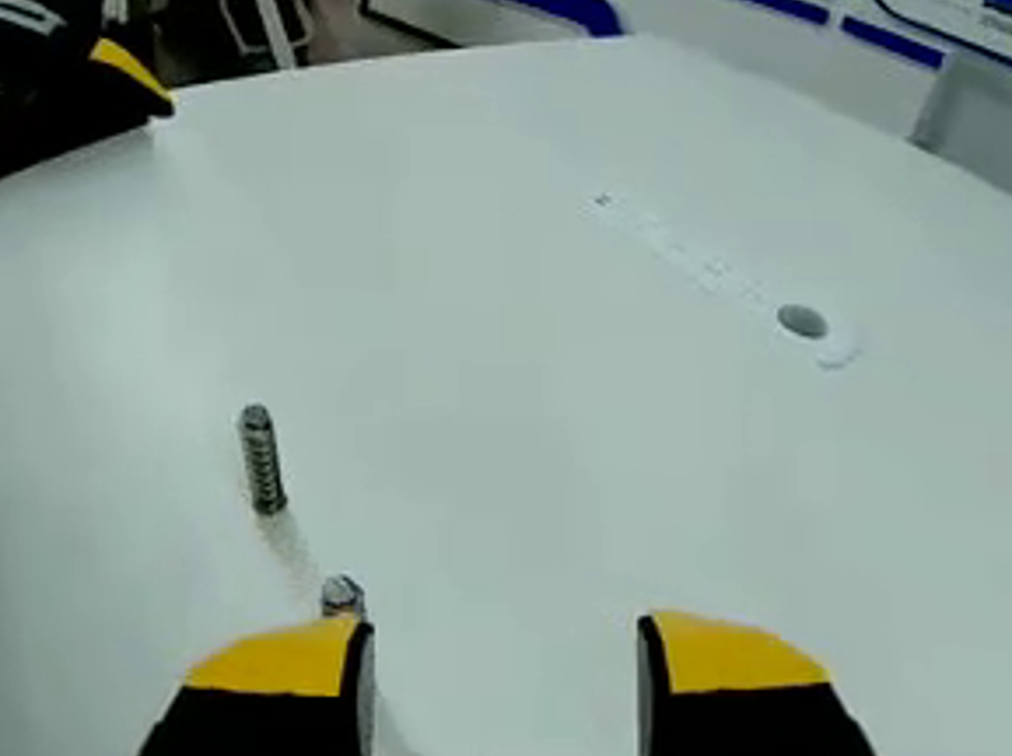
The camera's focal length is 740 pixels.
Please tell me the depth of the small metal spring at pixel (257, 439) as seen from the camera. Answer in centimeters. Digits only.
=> 30.0
